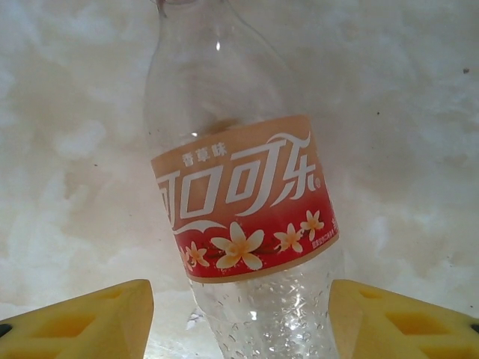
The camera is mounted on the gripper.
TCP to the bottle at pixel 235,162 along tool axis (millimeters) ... 10
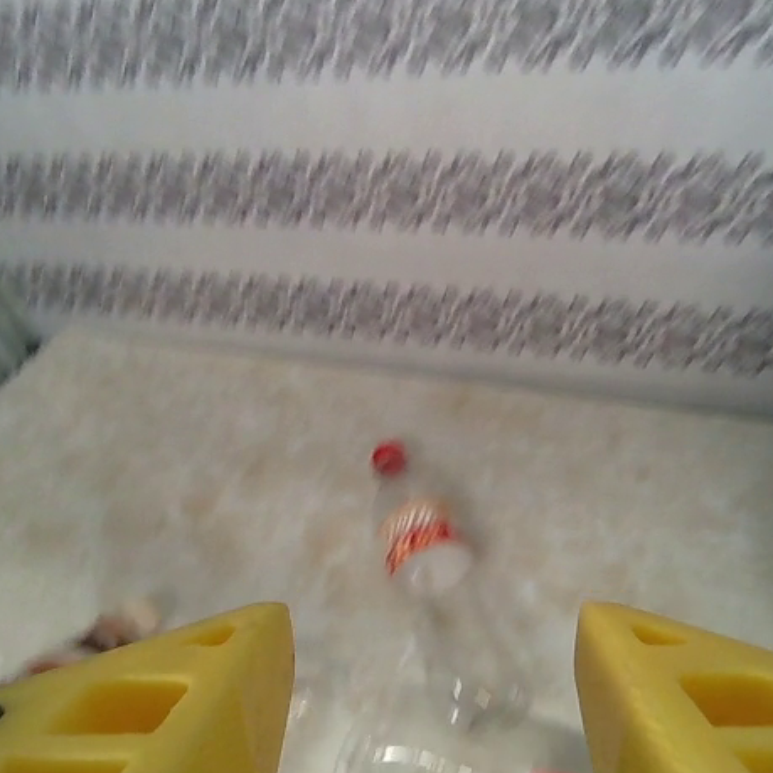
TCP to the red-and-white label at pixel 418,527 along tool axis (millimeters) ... 323
